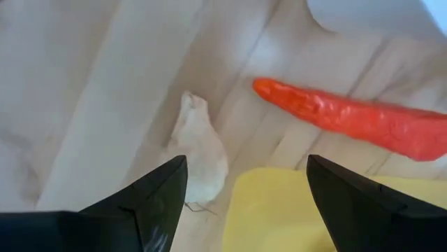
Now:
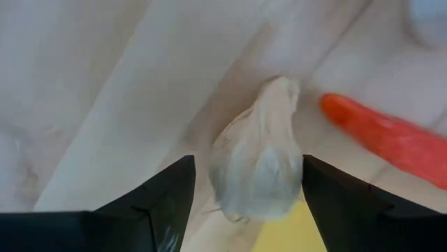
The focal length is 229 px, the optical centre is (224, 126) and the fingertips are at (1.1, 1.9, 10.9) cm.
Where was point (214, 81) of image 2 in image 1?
[168, 79]
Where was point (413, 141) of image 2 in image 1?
[333, 107]
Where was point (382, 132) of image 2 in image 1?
[307, 104]
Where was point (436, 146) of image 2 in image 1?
[358, 109]
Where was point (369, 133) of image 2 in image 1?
[297, 106]
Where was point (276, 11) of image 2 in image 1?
[212, 11]
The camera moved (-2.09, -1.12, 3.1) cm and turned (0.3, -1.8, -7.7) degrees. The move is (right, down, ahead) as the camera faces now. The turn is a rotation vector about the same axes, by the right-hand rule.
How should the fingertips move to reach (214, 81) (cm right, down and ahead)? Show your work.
Same point in image 1: (168, 79)
Lens distortion: small
Without the rotation = (168, 79) rotated by (-0.3, 1.8, 7.7) degrees = (182, 74)
Parallax in x = 182 - 214 = -32 px
Pixels from centre = 182 - 224 = -42 px
Depth = (focal length * move right - pixels from centre * move ahead) / parallax = (229 * (-2.09) - (-42) * 3.1) / (-32) = (-478.61 - (-130.2)) / (-32) = -348.41 / (-32) = 10.9 cm
Right of the camera = (x - centre x) * depth / focal length = (214 - 224) * 10.9 / 229 = -0.5 cm
Down from the camera = (y - centre y) * depth / focal length = (81 - 126) * 10.9 / 229 = -2.1 cm
From the fingertips = (right, down, depth) - fingertips = (-0.5, -2.1, 10.9) - (1.1, 1.9, 10.9) = (-1.6, -4.0, 0.0) cm
Between the fingers? no
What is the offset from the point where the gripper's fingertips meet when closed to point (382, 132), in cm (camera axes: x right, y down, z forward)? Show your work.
Same point in image 1: (307, 104)
Lens distortion: small
Without the rotation = (307, 104) rotated by (-0.3, 1.8, 7.7) degrees = (317, 117)
Parallax in x = 317 - 382 = -65 px
Pixels from centre = 317 - 224 = 93 px
Depth = (focal length * move right - pixels from centre * move ahead) / parallax = (229 * (-2.09) - 93 * 3.1) / (-65) = (-478.61 - 288.3) / (-65) = -766.91 / (-65) = 11.8 cm
Right of the camera = (x - centre x) * depth / focal length = (382 - 224) * 11.8 / 229 = 8.1 cm
Down from the camera = (y - centre y) * depth / focal length = (132 - 126) * 11.8 / 229 = 0.3 cm
From the fingertips = (right, down, depth) - fingertips = (8.1, 0.3, 11.8) - (1.1, 1.9, 10.9) = (7.0, -1.6, 0.9) cm
Between the fingers? no
